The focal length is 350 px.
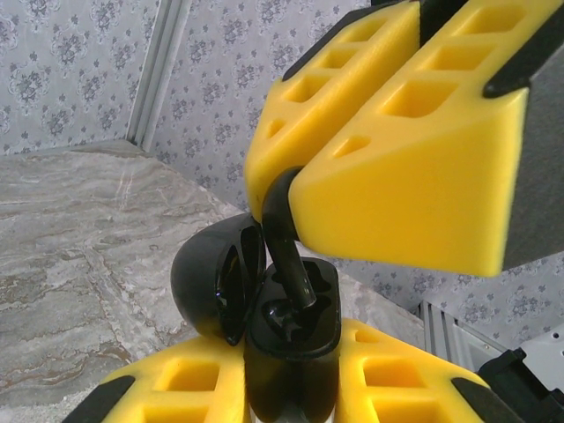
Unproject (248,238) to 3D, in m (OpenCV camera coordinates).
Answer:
(-0.007, 0.006, 0.083)

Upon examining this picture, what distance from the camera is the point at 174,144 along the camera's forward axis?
0.813 m

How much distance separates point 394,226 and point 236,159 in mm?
743

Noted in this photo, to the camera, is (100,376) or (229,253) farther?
(100,376)

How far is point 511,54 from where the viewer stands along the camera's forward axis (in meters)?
0.049

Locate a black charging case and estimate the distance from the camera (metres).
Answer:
(299, 338), 0.070 metres

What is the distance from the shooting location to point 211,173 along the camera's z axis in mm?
807

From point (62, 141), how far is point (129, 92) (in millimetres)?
178

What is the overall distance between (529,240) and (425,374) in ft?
0.102

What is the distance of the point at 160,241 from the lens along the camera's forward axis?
0.517m

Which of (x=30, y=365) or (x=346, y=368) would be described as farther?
(x=30, y=365)

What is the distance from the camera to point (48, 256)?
1.320 feet

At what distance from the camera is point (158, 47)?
720mm

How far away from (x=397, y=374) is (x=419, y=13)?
80 mm

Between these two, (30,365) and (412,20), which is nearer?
(412,20)

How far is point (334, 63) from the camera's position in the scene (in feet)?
0.279

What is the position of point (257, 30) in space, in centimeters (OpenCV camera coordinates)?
(-4.4, -35.6, 67.5)

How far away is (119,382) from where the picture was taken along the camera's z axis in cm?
6.3
